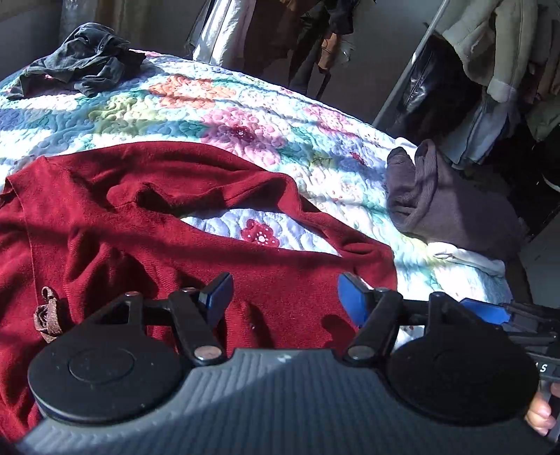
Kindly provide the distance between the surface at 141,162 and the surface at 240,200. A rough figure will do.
They're about 14 cm apart.

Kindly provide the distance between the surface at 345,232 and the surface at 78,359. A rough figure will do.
They're about 29 cm apart.

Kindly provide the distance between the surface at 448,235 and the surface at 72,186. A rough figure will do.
They're about 55 cm apart.

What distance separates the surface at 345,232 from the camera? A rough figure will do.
About 31 cm from the camera.

